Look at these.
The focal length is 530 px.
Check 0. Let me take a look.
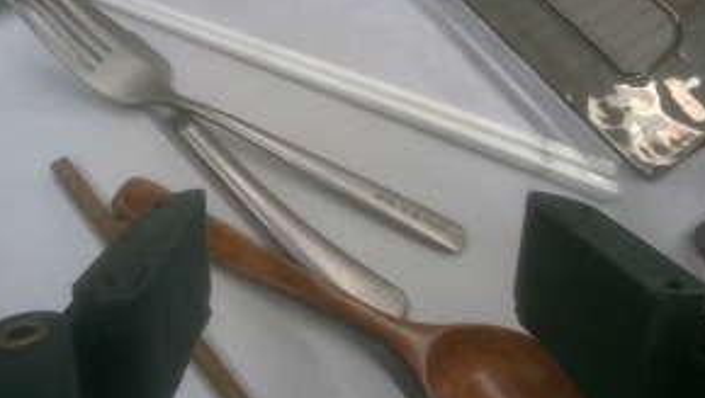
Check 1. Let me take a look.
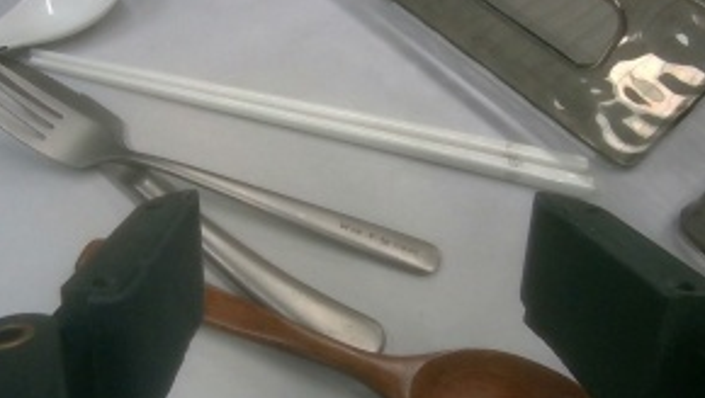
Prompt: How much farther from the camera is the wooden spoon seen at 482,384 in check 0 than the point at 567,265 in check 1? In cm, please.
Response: 7

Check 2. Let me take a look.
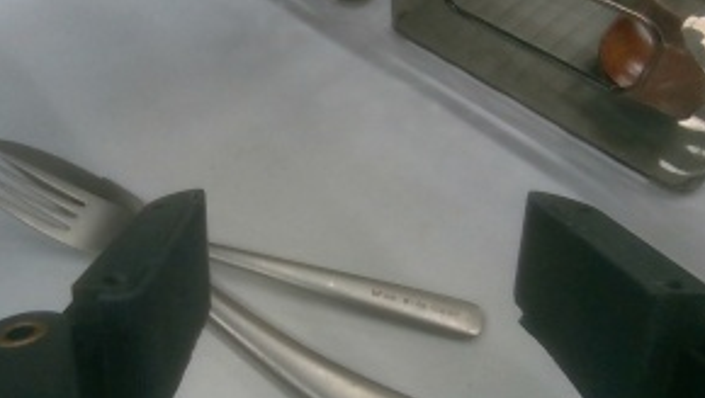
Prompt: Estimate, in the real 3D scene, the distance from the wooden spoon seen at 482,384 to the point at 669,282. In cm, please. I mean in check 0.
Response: 10

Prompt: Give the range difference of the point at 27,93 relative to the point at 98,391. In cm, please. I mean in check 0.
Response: 13

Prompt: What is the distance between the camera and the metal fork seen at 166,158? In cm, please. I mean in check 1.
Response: 20

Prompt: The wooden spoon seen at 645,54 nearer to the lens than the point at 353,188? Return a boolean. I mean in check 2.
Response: true

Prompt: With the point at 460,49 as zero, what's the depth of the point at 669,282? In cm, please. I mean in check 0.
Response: -18

